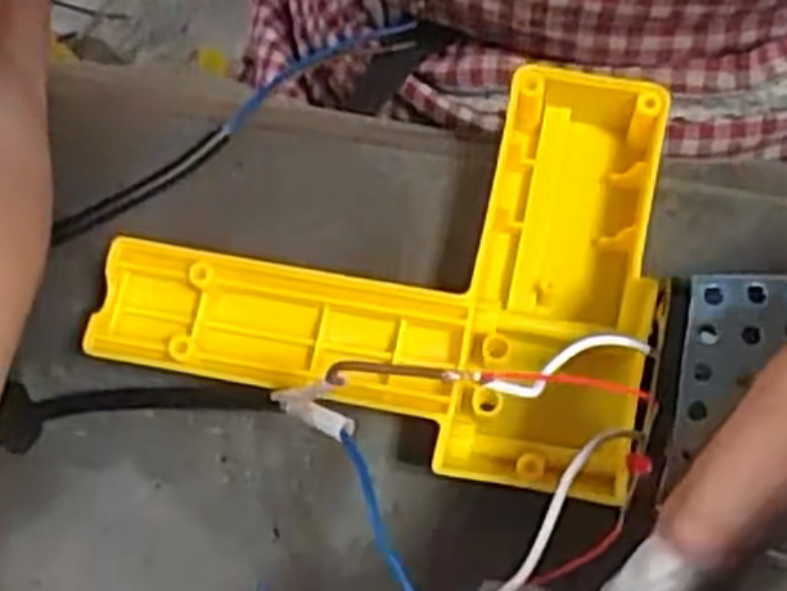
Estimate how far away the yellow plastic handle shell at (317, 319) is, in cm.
29.5
